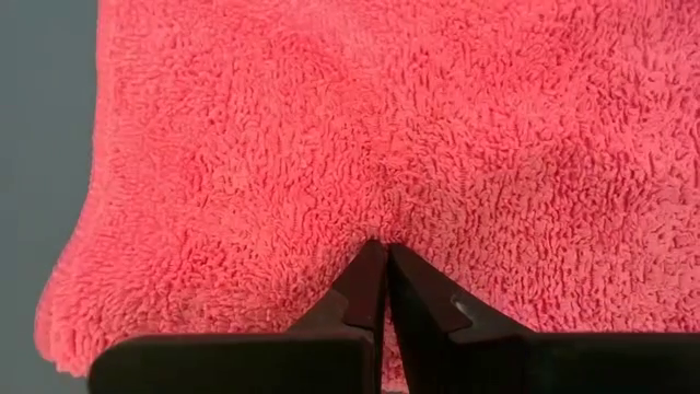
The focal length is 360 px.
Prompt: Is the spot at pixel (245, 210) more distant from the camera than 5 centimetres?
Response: yes

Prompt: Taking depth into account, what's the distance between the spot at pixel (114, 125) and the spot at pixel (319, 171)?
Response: ~6.6 centimetres

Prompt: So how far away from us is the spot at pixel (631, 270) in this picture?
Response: It's about 11.6 centimetres away.

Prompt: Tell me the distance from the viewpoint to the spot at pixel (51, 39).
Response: Around 10.4 centimetres.

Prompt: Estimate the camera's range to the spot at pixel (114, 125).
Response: I'd estimate 11.0 centimetres.

